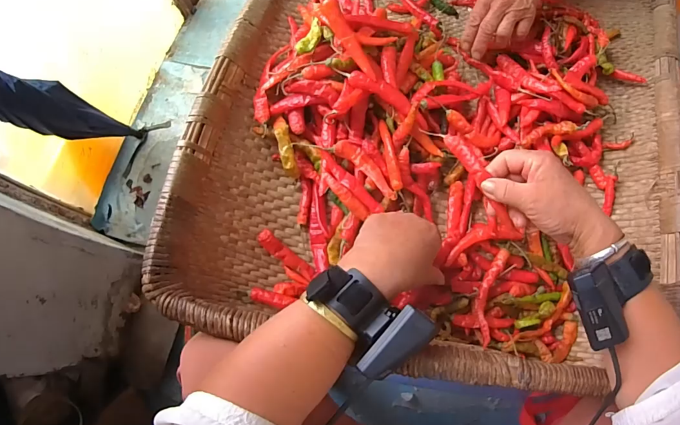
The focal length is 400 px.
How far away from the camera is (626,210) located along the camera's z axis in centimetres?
39.8

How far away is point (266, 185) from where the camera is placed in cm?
46.5

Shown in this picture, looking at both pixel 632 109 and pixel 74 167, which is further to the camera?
pixel 74 167

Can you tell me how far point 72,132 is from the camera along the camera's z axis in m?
0.642

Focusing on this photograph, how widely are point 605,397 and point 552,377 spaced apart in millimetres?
68

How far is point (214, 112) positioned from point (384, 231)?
225 mm

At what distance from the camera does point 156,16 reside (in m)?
0.888

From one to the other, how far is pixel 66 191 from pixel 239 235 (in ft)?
1.933

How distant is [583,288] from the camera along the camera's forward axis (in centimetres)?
24.5

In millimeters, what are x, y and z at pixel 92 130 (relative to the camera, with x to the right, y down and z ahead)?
(-534, -151, 711)

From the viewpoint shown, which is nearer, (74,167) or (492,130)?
(492,130)

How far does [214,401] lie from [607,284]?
30.0 centimetres

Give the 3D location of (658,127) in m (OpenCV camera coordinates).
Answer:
(0.404, -0.102, 0.379)

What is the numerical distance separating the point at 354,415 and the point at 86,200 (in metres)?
0.741

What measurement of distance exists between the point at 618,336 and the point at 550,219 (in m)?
0.113

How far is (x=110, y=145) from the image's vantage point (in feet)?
2.716

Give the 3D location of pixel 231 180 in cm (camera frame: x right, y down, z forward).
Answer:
(-12.3, -3.3, 43.7)

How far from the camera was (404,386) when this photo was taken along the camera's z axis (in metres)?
0.702

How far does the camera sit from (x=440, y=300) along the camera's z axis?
0.422 metres

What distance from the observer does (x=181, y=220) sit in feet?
1.242
